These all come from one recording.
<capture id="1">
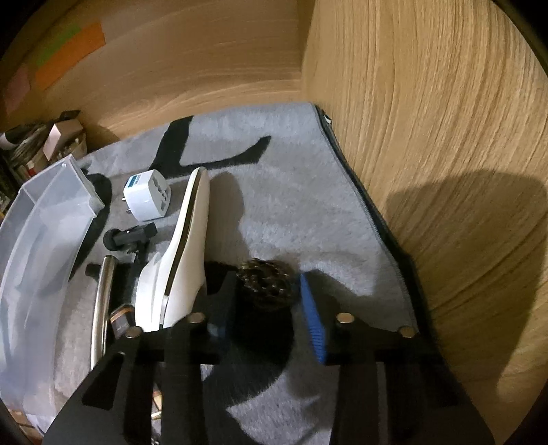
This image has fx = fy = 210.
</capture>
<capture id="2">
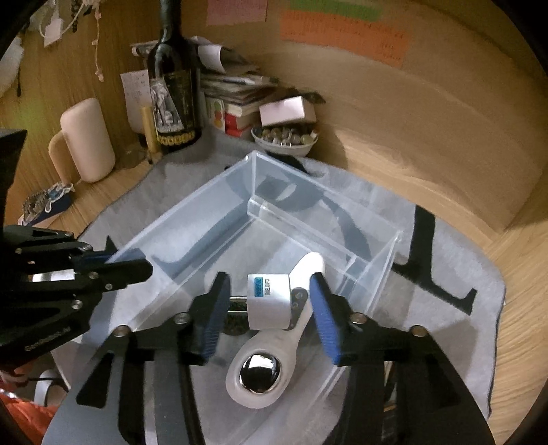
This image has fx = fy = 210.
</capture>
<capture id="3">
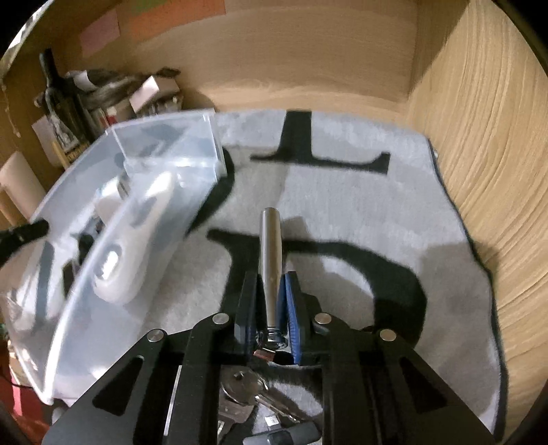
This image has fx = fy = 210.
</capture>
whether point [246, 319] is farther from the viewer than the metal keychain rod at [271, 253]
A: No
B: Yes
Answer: A
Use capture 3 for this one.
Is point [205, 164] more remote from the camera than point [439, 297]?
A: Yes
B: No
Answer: A
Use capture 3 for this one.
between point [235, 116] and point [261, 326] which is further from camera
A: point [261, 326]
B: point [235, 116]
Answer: B
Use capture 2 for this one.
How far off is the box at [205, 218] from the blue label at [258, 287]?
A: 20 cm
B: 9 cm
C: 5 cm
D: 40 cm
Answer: B
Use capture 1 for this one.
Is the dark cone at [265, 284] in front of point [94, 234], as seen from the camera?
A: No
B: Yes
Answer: B
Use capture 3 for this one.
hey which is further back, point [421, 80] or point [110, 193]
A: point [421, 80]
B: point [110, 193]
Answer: A
